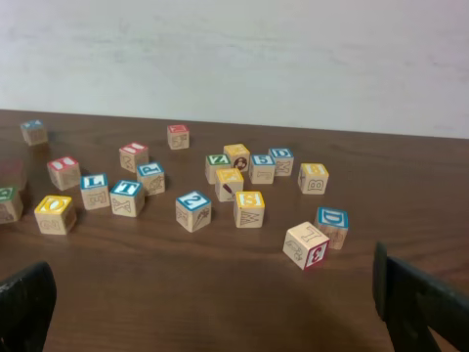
(1) Relative to the wooden cube seen at (x=305, y=248), which way is the yellow-faced cube seen at (x=55, y=211) in the photo: right or left?
Solution: left
(2) Is the 30 mm finger gap wide enough to fit the wooden cube seen at (x=305, y=248)?
Solution: no
